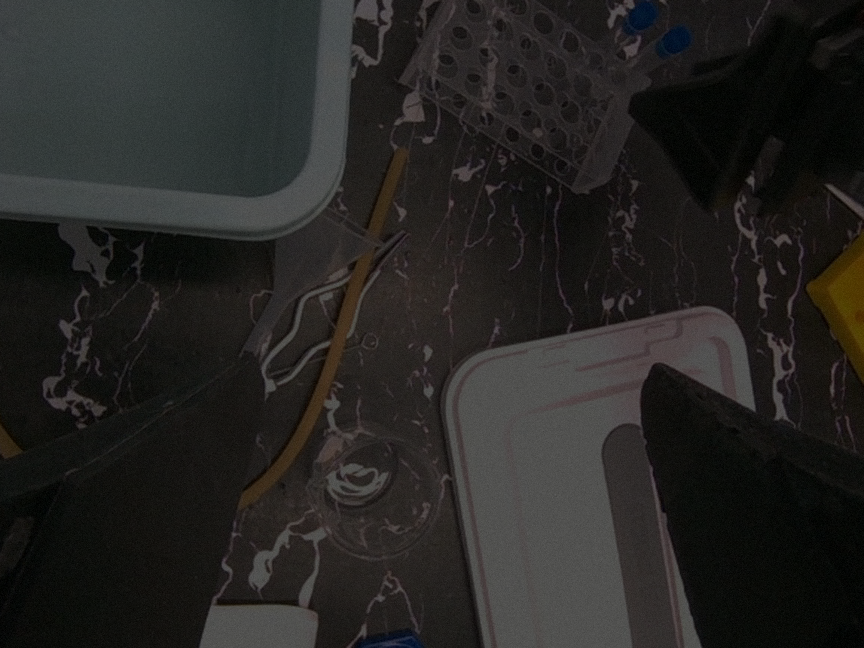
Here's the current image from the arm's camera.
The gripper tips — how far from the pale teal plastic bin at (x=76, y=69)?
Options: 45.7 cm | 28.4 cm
28.4 cm
